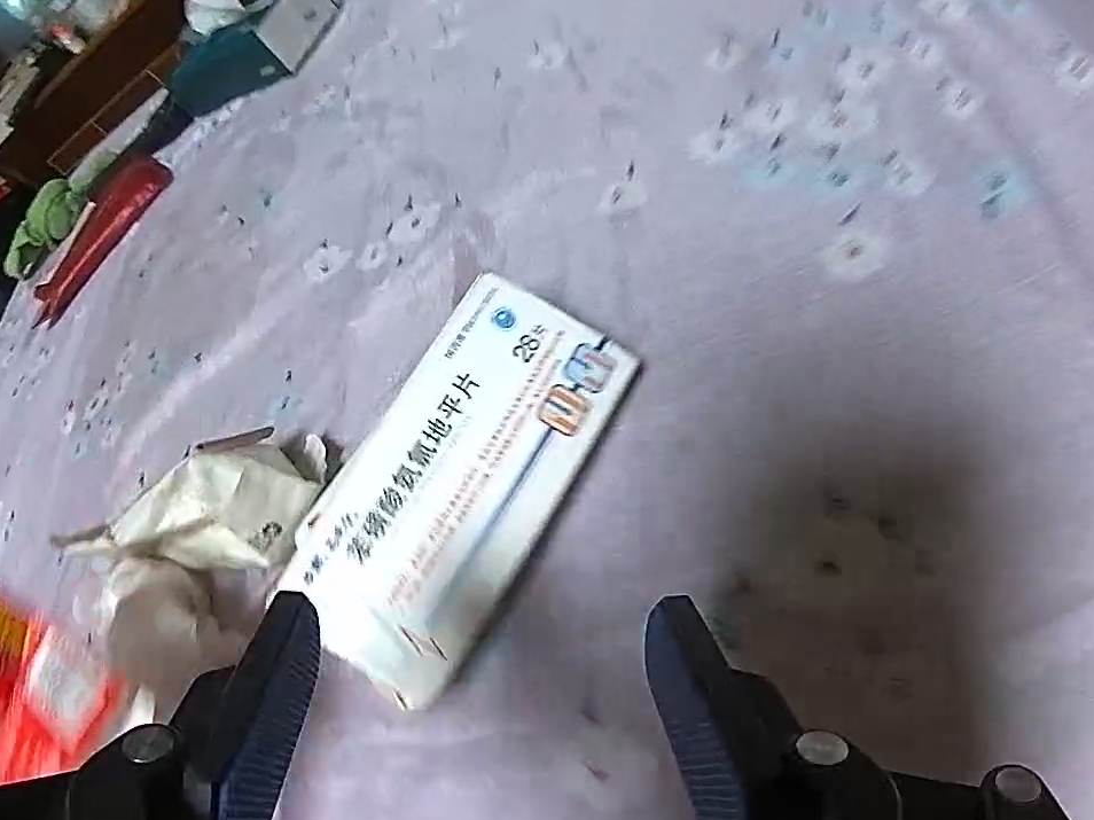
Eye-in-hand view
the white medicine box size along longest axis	11.0 centimetres
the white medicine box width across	5.2 centimetres
